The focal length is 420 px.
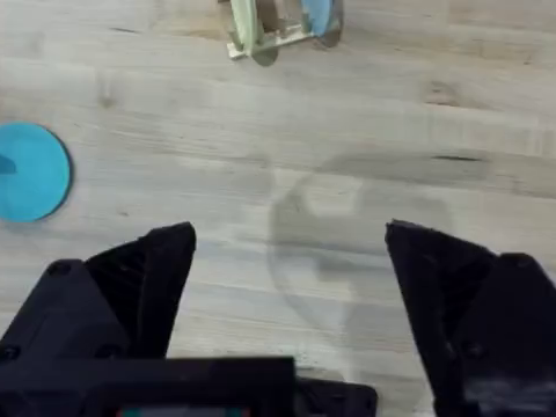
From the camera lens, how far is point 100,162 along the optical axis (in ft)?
1.638

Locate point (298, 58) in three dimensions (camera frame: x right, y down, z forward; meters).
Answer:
(0.023, -0.171, 0.479)

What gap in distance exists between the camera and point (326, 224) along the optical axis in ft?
1.610

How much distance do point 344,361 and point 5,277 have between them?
41.6 centimetres

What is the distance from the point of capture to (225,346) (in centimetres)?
50.7

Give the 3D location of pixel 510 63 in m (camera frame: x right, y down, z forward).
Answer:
(0.261, -0.164, 0.468)

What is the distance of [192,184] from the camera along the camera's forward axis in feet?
1.626

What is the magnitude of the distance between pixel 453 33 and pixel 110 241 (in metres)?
0.461

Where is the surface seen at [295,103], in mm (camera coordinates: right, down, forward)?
(21, -120, 483)

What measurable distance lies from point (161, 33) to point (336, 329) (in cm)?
39.9

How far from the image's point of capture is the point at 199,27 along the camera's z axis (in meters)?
0.483

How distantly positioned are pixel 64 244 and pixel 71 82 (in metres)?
0.190

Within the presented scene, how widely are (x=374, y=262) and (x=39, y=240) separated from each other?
1.297ft

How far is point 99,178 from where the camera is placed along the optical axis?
501mm

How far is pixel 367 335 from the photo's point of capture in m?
0.498

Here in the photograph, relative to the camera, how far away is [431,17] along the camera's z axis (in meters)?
0.469

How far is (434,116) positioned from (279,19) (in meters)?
0.208

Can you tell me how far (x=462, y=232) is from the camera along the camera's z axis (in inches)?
19.06
